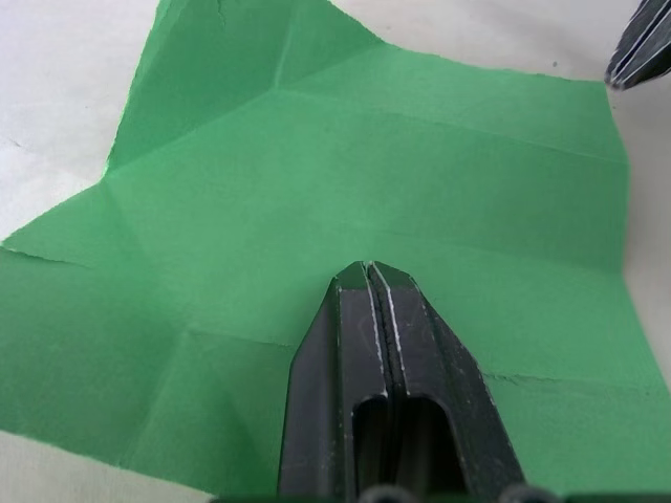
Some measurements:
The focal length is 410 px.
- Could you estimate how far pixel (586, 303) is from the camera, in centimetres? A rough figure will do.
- about 11 cm
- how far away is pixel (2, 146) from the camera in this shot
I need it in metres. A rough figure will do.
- about 0.12 m
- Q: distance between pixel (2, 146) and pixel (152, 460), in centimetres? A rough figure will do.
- about 10 cm
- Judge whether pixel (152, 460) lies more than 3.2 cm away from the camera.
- yes
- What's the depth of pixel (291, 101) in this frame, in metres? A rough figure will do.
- about 0.13 m
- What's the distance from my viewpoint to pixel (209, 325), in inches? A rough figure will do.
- about 4 in
